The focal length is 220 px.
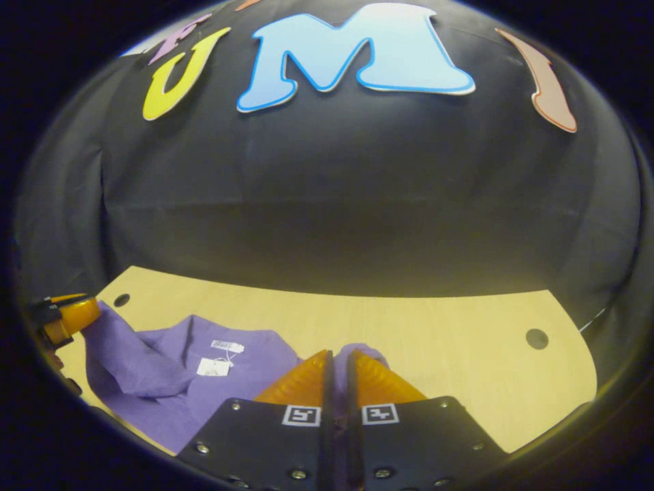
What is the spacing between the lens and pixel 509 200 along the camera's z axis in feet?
0.798

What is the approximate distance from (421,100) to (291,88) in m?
0.183

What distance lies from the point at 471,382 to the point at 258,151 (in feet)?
1.539

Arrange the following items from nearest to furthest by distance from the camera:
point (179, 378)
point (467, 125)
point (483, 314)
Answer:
point (179, 378) < point (467, 125) < point (483, 314)

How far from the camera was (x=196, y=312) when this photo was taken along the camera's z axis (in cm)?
31.5

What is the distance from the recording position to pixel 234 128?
0.937ft

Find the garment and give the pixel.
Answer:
[174, 372]

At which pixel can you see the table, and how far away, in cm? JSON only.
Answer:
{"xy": [447, 340], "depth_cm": 25.1}

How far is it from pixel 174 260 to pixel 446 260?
580mm

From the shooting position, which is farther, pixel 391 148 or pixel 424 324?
pixel 424 324

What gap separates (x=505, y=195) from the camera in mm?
241

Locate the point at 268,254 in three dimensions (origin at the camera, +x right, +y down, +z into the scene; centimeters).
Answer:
(-10.1, 1.8, 36.9)

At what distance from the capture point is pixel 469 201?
0.856ft

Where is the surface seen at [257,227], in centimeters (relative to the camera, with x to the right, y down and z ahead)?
(-11.6, -3.4, 35.0)

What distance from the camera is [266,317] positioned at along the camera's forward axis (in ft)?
1.038

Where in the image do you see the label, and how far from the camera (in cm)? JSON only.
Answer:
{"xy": [227, 346], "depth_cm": 24.5}

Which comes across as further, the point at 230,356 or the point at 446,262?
the point at 446,262

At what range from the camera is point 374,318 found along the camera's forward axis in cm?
31.0

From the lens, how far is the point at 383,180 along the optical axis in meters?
0.276

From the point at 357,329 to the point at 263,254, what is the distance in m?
0.210
